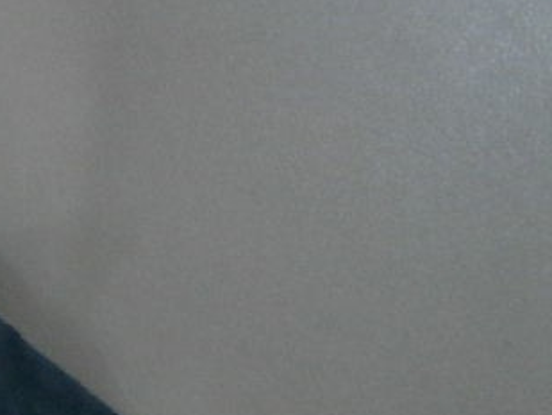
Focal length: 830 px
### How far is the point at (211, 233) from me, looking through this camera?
19.5cm

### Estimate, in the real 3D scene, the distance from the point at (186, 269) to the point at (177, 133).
3.3cm

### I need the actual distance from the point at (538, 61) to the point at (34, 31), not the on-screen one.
12.3cm

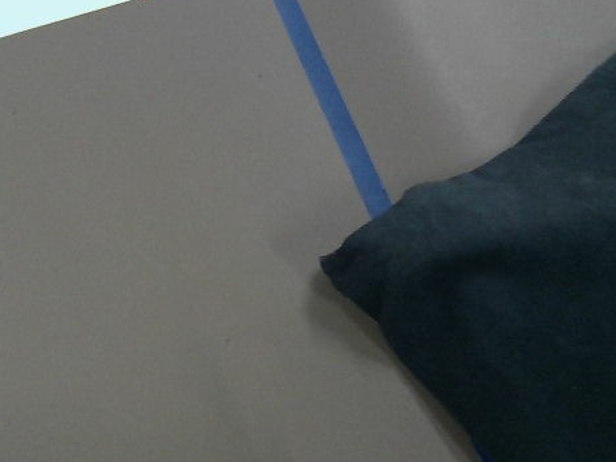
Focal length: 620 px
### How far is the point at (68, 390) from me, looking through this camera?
22.2cm

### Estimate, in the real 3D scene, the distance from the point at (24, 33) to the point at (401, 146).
17.7cm

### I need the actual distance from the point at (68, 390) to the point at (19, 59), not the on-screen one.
15.0cm

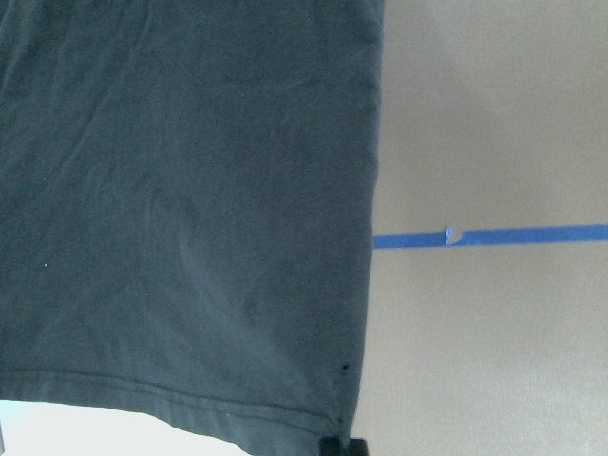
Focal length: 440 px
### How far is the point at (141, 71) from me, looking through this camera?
31.3cm

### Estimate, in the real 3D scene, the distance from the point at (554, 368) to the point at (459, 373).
5.6cm

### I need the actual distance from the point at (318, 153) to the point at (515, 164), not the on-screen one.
12.0cm

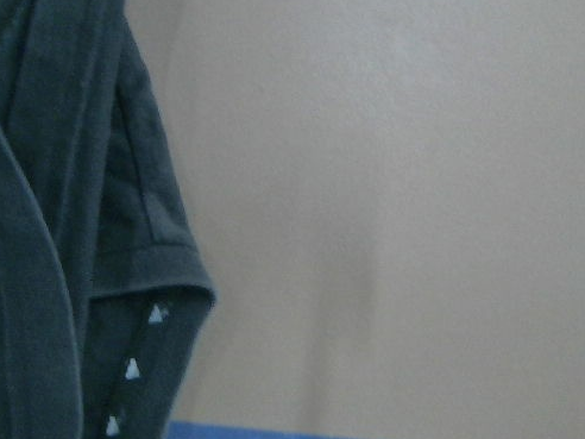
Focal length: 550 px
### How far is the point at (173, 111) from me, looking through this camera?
22.0cm

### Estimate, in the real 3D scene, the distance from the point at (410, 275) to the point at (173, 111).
11.8cm

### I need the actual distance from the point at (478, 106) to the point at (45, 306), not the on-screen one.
19.3cm

